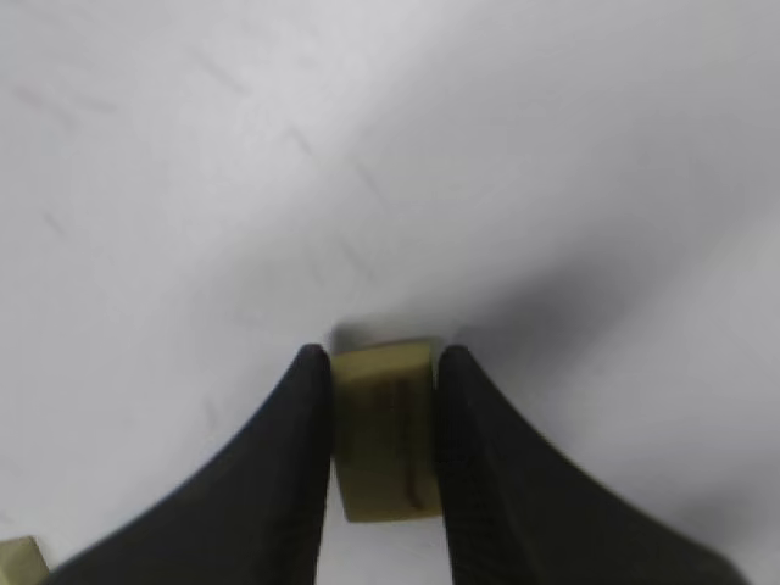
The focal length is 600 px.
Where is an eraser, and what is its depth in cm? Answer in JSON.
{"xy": [386, 428], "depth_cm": 11.5}
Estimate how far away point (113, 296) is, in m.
0.127
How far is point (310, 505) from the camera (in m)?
0.089
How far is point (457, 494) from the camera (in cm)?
9.7
